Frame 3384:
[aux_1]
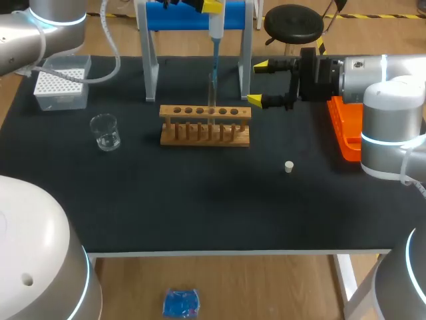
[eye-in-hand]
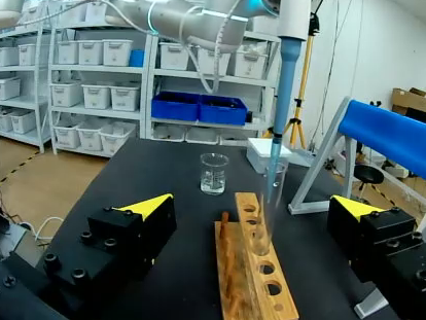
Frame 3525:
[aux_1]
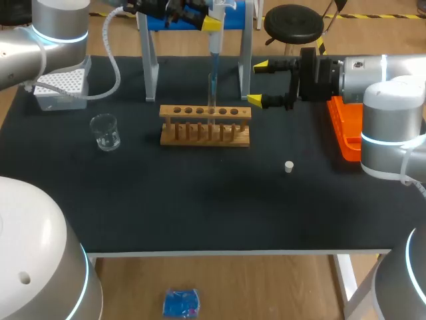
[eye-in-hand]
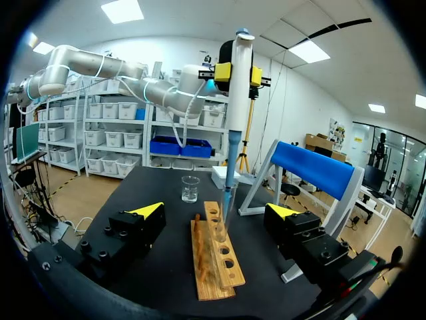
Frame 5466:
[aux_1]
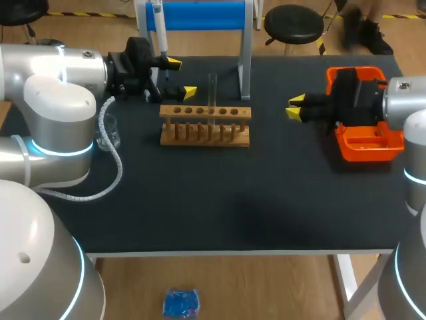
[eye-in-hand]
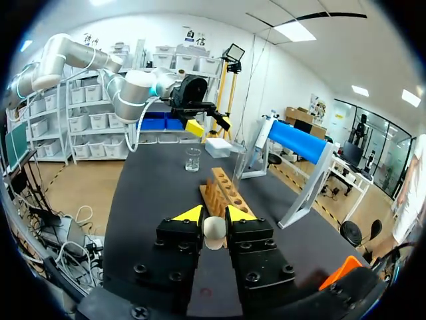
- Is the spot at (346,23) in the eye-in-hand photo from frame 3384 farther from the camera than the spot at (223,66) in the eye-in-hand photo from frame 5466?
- yes
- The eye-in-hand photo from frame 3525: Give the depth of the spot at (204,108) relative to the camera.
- 1.79 m
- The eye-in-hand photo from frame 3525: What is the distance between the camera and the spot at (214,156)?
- 2.06 m
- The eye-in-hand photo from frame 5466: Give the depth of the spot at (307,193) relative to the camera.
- 0.31 m
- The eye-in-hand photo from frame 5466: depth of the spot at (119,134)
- 1.81 m
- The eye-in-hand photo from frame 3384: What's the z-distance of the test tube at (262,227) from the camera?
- 0.24 m
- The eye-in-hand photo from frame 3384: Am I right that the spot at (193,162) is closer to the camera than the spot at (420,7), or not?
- yes
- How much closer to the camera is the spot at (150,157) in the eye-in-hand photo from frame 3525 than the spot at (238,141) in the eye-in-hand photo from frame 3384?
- 0.45 m
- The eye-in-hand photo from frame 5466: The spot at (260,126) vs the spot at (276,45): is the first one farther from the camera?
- no
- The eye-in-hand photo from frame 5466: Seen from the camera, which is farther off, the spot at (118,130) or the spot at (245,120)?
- the spot at (245,120)
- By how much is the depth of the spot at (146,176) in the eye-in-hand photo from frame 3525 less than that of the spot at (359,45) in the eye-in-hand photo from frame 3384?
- 1.47 m
